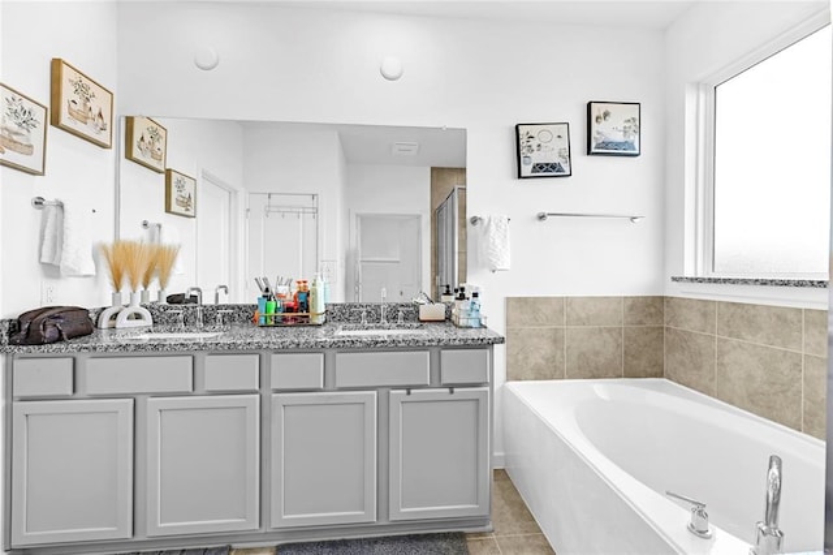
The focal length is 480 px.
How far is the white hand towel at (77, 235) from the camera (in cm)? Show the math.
Endpoints: (77, 204), (76, 276)
Actual span ≈ 30.7 cm
Span in the image = sqrt((77 - 76)^2 + (276 - 204)^2) = 72 px
Distance = focal length * actual span / span in the image = 480 * 30.7 / 72 = 204.7 cm
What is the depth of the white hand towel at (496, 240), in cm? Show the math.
Endpoints: (496, 215), (497, 272)
Actual span ≈ 30.9 cm
Span in the image = sqrt((497 - 496)^2 + (272 - 215)^2) = 57 px
Distance = focal length * actual span / span in the image = 480 * 30.9 / 57 = 260.2 cm
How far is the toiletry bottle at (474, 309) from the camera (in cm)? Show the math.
Endpoints: (475, 290), (475, 328)
Actual span ≈ 18.7 cm
Span in the image = 328 - 290 = 38 px
Distance = focal length * actual span / span in the image = 480 * 18.7 / 38 = 236.2 cm
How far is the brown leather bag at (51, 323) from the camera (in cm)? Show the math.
Endpoints: (8, 330), (93, 319)
Actual span ≈ 32.7 cm
Span in the image = sqrt((93 - 8)^2 + (330 - 319)^2) = 86 px
Distance = focal length * actual span / span in the image = 480 * 32.7 / 86 = 182.5 cm
